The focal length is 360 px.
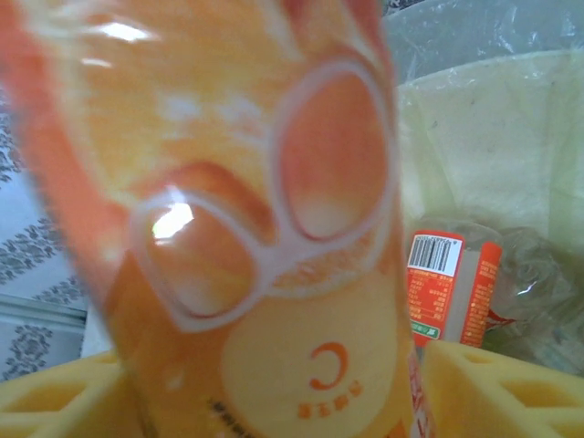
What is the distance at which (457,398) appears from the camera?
7.6 centimetres

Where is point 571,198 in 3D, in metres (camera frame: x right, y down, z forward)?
(0.160, -0.014, 0.203)

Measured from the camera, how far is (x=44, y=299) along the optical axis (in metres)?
0.72

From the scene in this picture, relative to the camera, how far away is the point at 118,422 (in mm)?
69

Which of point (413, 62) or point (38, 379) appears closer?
point (38, 379)

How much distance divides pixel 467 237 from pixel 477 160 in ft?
0.24

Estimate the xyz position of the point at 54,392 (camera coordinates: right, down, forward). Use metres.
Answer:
(-0.048, 0.034, 0.071)

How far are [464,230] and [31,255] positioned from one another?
0.63 metres

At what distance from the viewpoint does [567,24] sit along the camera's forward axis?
0.445 feet

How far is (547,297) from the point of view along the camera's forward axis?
25.6cm

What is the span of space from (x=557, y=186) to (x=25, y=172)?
511 mm

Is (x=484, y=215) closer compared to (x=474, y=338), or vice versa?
(x=474, y=338)

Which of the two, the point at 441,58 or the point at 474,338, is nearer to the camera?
the point at 441,58

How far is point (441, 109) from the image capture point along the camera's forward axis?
0.17 metres

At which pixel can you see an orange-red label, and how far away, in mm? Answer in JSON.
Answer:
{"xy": [453, 287], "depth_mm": 225}

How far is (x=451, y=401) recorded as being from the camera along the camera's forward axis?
7.9 centimetres

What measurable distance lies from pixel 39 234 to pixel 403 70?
560 millimetres

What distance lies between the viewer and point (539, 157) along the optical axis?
0.19m
